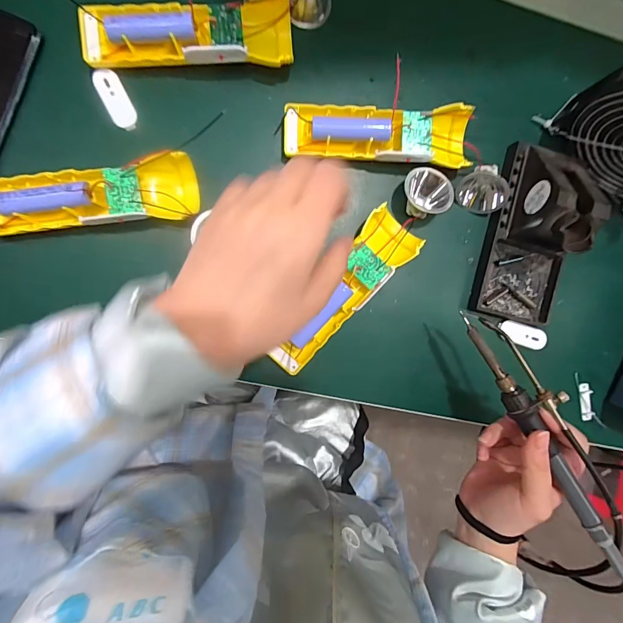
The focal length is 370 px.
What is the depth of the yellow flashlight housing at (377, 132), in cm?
32.6
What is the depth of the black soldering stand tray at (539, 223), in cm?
32.9
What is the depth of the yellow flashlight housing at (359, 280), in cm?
32.6
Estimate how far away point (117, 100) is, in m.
0.31
